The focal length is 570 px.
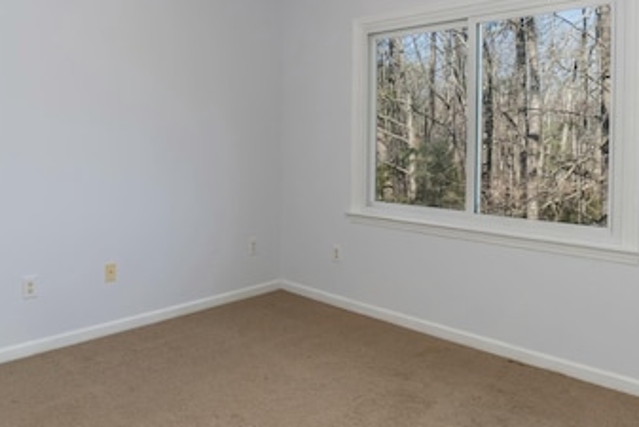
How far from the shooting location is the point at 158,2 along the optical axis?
366 centimetres

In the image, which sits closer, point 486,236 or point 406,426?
point 406,426

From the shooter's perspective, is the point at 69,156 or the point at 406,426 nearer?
the point at 406,426

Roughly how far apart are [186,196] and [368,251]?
4.44ft

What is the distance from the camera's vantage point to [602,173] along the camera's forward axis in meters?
3.24

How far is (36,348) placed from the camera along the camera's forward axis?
3.28 meters

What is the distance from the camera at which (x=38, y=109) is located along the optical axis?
3.12m

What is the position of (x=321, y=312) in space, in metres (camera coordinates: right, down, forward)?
(-0.01, 0.69, 4.28)

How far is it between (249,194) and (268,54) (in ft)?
3.73

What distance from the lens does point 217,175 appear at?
4220 millimetres

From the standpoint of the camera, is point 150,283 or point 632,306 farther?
point 150,283

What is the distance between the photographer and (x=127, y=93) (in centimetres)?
356

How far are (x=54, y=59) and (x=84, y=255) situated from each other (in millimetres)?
1201

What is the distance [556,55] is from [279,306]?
250cm

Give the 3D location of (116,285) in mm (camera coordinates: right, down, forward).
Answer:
(-1316, 458, 3659)

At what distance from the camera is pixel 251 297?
4.55m

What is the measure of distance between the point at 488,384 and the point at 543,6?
2.07m

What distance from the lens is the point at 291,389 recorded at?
302cm

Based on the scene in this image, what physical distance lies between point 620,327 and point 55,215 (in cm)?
313

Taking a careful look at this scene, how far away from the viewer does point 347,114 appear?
4.25 metres

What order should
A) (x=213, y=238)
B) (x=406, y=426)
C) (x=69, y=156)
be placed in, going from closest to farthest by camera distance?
(x=406, y=426), (x=69, y=156), (x=213, y=238)

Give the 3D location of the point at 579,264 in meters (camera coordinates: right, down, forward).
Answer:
(1.36, 0.25, 3.29)

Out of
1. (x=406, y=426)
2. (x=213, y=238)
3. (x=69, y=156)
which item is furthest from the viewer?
(x=213, y=238)
